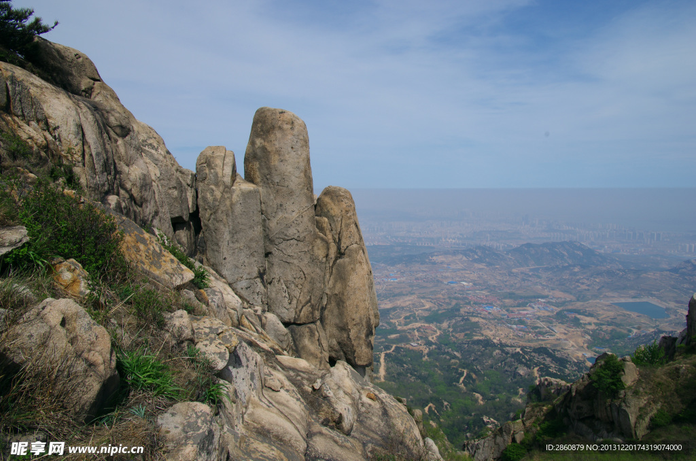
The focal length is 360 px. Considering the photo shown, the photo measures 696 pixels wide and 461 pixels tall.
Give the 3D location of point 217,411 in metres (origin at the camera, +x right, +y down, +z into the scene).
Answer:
(-2.10, 2.90, 5.76)

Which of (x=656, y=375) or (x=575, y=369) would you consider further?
(x=575, y=369)

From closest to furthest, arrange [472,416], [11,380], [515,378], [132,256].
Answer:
[11,380], [132,256], [472,416], [515,378]

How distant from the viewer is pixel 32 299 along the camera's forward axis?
476 cm

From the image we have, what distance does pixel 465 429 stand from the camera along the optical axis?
49.4m

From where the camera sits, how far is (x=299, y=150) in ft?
48.8

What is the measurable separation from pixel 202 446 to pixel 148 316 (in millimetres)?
2582

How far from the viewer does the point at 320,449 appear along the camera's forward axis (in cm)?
791

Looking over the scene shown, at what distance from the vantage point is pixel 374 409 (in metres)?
11.2

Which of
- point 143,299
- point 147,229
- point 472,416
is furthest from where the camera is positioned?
point 472,416

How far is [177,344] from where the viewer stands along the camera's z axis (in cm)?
626

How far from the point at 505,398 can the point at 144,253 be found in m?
69.5

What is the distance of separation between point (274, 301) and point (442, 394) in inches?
2381

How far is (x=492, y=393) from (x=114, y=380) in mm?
73759

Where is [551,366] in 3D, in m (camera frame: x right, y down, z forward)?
(43.52, 28.99, 76.56)

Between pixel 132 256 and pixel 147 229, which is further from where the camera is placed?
pixel 147 229

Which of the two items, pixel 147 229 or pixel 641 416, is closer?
pixel 147 229

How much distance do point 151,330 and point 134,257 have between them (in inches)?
92.8

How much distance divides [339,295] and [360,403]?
522 centimetres

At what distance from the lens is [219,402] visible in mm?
5941

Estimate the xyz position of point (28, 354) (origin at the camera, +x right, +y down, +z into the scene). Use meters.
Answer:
(-3.55, 1.38, 3.98)

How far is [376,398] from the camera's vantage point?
11.8 meters

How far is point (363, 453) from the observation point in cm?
907
